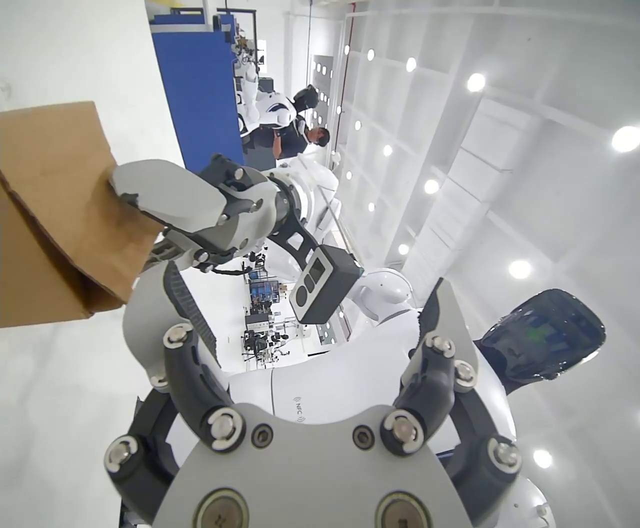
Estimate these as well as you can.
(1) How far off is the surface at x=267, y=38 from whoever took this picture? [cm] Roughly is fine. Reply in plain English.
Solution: Looks like 609 cm.
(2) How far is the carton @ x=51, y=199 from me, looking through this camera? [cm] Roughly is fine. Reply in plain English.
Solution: Looks like 9 cm.
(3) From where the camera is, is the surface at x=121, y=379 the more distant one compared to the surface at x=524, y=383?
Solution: No.
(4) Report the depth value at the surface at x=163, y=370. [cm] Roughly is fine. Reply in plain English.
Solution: Roughly 8 cm.
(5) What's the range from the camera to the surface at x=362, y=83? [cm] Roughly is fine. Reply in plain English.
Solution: Roughly 628 cm from the viewpoint.
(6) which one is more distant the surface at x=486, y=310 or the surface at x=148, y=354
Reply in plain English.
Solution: Looks like the surface at x=486, y=310.
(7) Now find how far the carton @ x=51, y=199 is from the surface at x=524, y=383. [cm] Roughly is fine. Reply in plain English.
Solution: 75 cm
